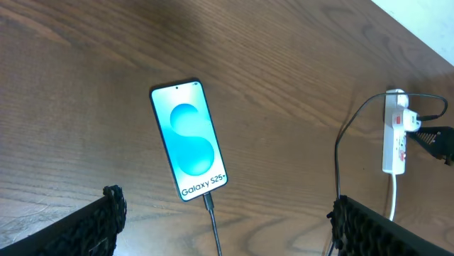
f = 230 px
[request] Is the phone narrow enough for the jaws at an opening of 30 mm?
[reply] nope
[request] Imagine someone sliding the phone over to the white adapter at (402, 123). Right or left, in the image?
[reply] right
[request] With the camera as the reference point, is the white adapter farther or closer than the phone?
[reply] farther
